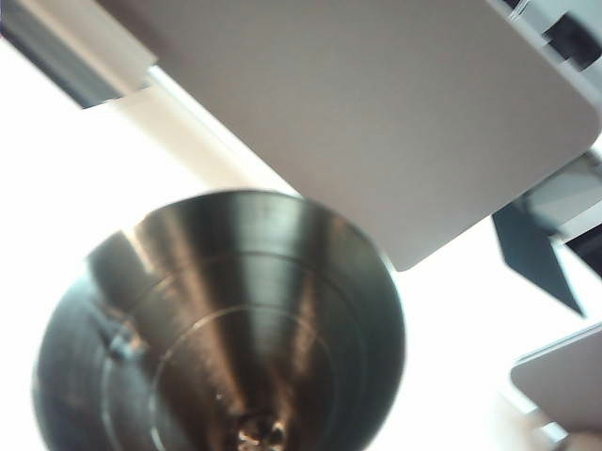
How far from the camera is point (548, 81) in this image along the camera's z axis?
0.40m

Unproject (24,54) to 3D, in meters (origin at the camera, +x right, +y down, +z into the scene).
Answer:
(-0.316, -0.191, 0.480)

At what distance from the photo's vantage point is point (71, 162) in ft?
1.43

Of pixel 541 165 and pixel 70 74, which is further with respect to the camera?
pixel 70 74

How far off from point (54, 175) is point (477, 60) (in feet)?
1.38

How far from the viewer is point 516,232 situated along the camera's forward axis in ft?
3.57

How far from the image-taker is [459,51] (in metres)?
0.41

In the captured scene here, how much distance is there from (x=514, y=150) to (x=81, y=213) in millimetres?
433

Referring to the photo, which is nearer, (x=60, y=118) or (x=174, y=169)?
(x=60, y=118)

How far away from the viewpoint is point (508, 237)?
103.5 cm

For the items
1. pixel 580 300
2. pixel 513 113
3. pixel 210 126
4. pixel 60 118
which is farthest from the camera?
pixel 580 300

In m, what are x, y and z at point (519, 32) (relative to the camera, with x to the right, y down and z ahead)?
(0.192, -0.173, 0.386)

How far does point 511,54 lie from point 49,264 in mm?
451

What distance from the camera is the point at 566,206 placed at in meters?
1.28

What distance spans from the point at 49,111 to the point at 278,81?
24.9 centimetres

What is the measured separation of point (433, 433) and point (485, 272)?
430 millimetres

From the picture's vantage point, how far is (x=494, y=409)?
0.60m

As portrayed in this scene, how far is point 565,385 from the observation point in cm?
55.4

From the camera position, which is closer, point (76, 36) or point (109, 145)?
point (109, 145)

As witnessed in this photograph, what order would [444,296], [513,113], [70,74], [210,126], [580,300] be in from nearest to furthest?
[513,113] → [70,74] → [210,126] → [444,296] → [580,300]

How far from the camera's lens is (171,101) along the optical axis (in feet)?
1.92

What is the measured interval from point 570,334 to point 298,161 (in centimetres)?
40.6

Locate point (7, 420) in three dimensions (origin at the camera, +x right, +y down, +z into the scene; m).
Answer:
(-0.201, 0.132, 0.286)
